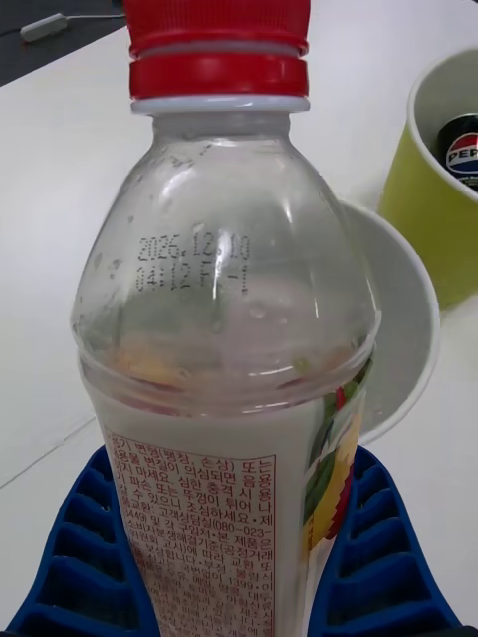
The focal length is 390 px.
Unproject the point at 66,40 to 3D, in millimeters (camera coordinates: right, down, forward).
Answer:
(-323, -528, 730)

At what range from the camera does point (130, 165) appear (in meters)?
0.59

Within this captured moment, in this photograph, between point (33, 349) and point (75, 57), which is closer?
point (33, 349)

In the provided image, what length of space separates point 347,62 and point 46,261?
59.6 centimetres

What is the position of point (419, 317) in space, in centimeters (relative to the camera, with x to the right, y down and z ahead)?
(13.5, -0.3, 28.9)

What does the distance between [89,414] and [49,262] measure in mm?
223

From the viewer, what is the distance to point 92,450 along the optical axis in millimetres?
451

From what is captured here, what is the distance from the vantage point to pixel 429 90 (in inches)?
15.11

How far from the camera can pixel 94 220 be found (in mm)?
561

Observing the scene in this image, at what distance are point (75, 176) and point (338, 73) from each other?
469mm

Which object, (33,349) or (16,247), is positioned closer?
(33,349)

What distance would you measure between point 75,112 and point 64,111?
19mm

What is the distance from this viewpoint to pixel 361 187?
1.887 feet

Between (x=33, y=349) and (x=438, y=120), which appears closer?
(x=438, y=120)

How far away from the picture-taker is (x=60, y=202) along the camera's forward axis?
573 mm

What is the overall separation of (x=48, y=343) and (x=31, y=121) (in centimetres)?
38.7

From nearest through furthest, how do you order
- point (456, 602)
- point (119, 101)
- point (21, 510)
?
point (456, 602), point (21, 510), point (119, 101)

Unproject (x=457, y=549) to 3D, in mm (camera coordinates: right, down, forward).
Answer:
(232, 243, 410)

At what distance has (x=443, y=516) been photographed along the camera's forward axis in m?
0.42

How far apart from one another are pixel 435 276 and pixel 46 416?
1.573ft

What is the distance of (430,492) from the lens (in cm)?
43.1

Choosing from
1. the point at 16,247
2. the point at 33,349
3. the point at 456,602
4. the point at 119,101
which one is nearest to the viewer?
the point at 456,602

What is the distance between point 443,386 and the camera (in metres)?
0.47
